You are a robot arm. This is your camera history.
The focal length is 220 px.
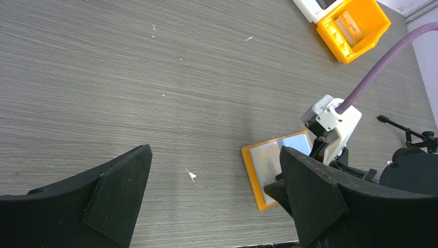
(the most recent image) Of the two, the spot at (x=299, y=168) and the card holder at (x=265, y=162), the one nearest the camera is the spot at (x=299, y=168).
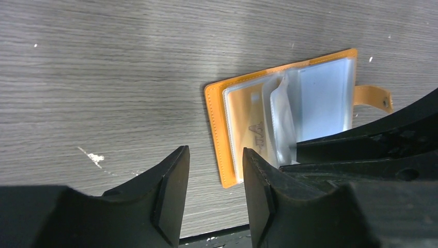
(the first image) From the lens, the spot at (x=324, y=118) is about 22 centimetres away.
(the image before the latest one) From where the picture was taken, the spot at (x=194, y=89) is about 36 centimetres away.
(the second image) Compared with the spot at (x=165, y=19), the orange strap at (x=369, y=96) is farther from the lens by 7 centimetres.
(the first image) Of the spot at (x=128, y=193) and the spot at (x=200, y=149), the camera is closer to the spot at (x=128, y=193).
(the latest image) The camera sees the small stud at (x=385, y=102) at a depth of 20 centimetres.
